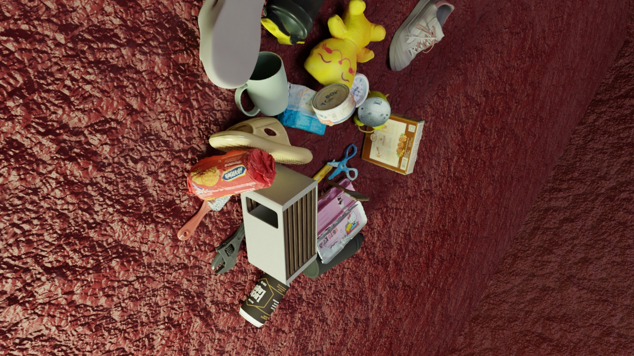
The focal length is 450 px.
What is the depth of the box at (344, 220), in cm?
119.0
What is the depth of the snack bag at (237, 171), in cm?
84.3
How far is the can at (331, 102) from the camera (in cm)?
94.0
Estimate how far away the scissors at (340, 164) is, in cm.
118.5
